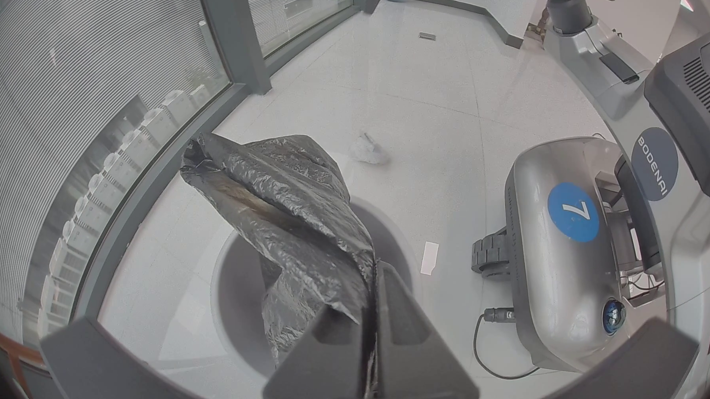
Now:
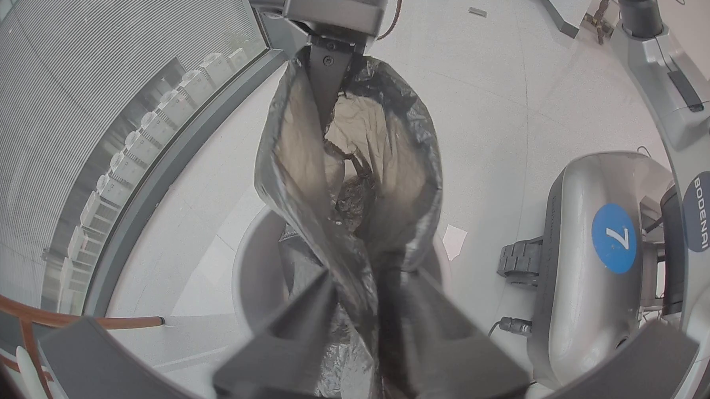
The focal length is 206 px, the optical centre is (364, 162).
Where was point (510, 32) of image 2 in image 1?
[456, 51]
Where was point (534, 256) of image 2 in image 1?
[502, 246]
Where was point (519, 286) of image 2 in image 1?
[496, 278]
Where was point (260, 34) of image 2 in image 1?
[223, 69]
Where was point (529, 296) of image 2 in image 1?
[507, 284]
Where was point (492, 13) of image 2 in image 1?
[441, 36]
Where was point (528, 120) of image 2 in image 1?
[480, 128]
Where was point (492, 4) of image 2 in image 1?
[438, 27]
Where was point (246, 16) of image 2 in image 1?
[207, 53]
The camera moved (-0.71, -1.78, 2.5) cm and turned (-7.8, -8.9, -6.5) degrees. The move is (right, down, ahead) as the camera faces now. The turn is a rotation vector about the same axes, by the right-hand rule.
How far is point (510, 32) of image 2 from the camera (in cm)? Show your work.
Match in image 1: (456, 51)
Lens distortion: too large to triangulate
Estimated depth ≈ 87.7 cm
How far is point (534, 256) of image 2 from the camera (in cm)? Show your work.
Match in image 1: (502, 246)
Lens distortion: too large to triangulate
Estimated depth ≈ 26.9 cm
